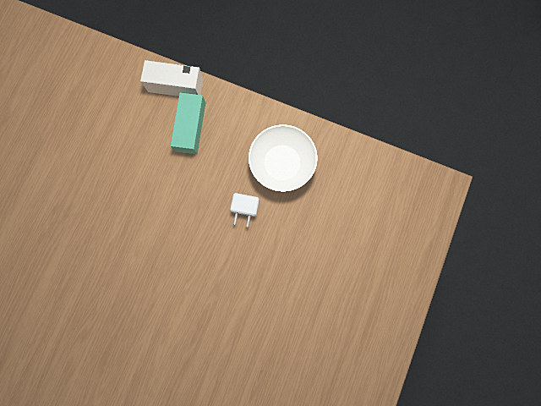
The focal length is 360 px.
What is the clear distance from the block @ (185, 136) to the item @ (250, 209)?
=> 8.7 centimeters
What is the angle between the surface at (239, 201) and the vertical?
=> 90 degrees
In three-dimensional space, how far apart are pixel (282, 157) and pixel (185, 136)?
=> 14.7 centimeters
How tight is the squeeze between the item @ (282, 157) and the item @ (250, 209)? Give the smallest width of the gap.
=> 2.2 centimeters
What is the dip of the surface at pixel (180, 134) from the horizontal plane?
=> 0 degrees
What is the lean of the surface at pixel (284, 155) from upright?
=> 90 degrees
